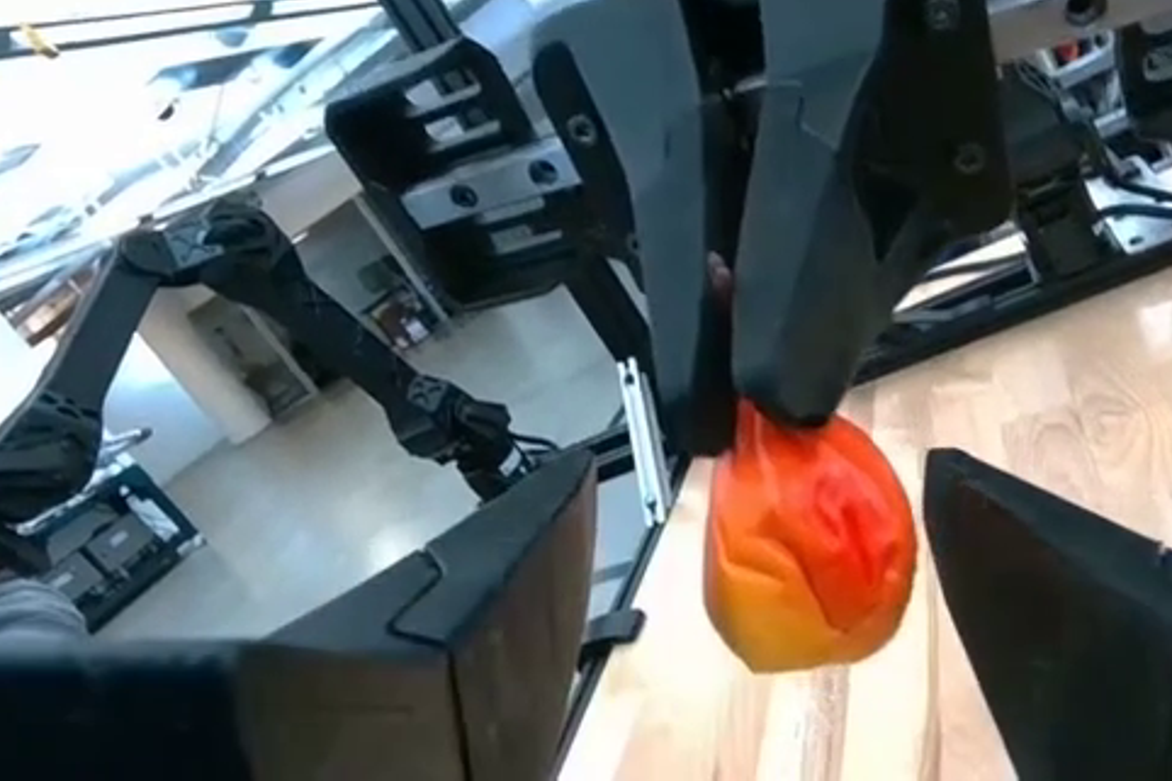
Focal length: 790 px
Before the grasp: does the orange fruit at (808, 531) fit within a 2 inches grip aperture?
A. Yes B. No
A.

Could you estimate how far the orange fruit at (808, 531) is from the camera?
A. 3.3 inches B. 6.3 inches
A.

